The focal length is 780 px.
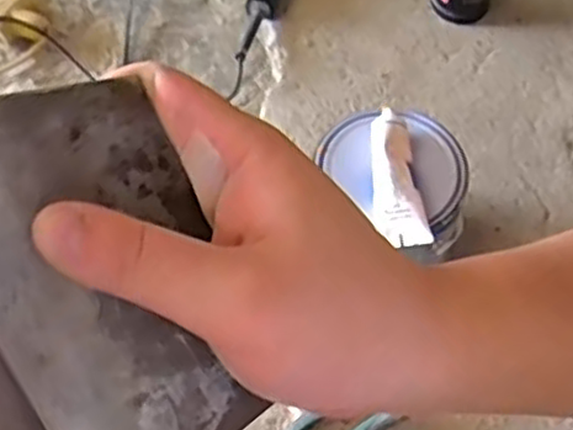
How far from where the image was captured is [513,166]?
37.85 inches

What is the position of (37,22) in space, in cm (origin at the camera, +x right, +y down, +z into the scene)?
(-33.6, -25.8, 107.5)

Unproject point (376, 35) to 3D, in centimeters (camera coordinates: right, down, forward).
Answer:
(11.4, -22.6, 99.1)

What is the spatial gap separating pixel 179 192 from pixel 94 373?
6.0cm

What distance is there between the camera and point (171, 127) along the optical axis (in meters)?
0.236

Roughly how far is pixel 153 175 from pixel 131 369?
5.8cm

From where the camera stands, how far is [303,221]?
0.725 feet

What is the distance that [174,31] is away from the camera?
43.58 inches

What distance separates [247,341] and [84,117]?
80 millimetres

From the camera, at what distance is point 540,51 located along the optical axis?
41.34 inches

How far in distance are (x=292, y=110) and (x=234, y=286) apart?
32.52 inches

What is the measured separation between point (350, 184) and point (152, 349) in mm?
542

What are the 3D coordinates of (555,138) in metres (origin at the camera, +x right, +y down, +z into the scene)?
(0.341, -0.096, 0.986)

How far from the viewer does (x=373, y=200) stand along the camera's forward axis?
2.432 feet

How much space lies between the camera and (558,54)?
1.052 m

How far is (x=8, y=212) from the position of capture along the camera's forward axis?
21.6 cm

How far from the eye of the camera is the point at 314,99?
101.8 cm
